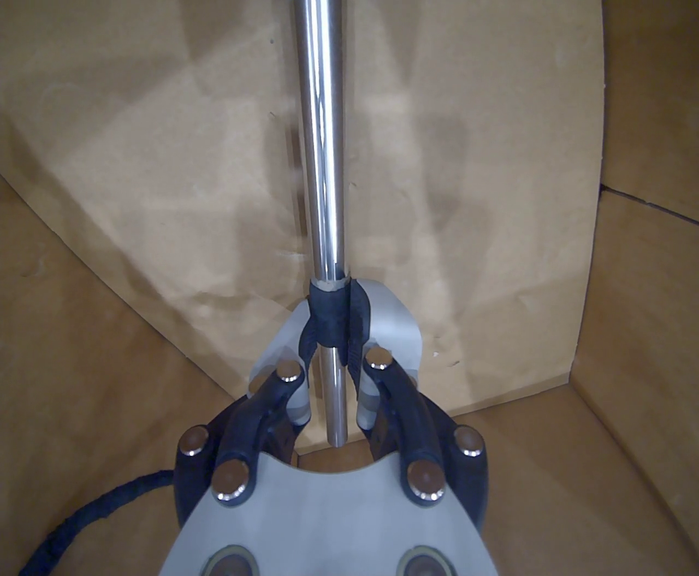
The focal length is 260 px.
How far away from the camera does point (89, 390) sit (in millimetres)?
112

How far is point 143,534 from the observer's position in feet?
0.372

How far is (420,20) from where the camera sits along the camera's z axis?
3.06 inches

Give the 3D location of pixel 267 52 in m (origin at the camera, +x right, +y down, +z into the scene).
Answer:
(-0.023, -0.080, 0.082)

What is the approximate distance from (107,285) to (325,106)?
0.438 ft

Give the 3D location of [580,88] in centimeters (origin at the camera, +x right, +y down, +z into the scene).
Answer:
(9.4, -8.0, 9.0)

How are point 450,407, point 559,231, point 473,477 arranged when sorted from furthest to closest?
point 450,407 > point 559,231 > point 473,477

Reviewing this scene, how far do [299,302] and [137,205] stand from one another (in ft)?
0.271

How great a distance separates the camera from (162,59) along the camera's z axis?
0.266ft

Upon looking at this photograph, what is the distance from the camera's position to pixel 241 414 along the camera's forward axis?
0.071m

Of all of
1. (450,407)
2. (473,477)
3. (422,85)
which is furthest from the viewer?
(450,407)

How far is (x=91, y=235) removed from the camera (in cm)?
11.4

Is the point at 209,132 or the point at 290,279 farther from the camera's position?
the point at 290,279

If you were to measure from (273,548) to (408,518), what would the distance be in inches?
1.10

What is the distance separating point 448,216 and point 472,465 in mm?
95

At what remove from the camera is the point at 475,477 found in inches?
2.50

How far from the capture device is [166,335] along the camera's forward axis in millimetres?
150

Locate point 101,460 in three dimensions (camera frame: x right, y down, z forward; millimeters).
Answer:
(-99, 70, 107)

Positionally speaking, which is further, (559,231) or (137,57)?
(559,231)

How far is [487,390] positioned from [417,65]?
0.206 meters

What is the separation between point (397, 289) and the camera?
14.0 cm

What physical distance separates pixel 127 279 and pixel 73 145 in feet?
0.201

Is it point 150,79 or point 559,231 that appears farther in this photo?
point 559,231
